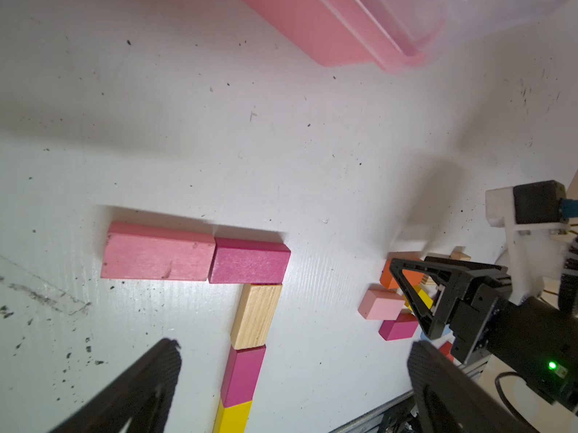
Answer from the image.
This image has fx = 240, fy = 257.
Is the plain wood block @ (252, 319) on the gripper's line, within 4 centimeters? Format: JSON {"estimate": false}
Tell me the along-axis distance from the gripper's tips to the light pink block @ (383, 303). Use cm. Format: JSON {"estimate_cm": 15.0}
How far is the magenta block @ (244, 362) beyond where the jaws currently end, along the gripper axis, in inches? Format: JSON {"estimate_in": 3.0}
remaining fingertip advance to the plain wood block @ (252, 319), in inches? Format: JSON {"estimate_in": 3.3}
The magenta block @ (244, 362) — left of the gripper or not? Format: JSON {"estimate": true}
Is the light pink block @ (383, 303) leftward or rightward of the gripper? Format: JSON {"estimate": "right"}
